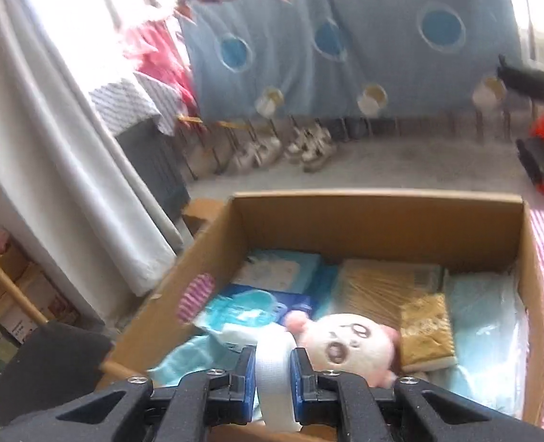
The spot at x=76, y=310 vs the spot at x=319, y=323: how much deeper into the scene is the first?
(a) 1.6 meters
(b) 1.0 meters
(b) 1.0 meters
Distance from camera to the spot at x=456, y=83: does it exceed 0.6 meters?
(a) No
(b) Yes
(b) Yes
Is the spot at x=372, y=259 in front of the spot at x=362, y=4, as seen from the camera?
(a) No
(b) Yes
(b) Yes
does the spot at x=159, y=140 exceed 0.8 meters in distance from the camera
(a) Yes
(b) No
(a) Yes
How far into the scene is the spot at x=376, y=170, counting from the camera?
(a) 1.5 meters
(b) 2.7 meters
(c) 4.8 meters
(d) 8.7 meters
(a) 1.5 meters
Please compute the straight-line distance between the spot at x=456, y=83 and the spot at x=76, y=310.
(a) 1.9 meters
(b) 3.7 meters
(a) 1.9 meters
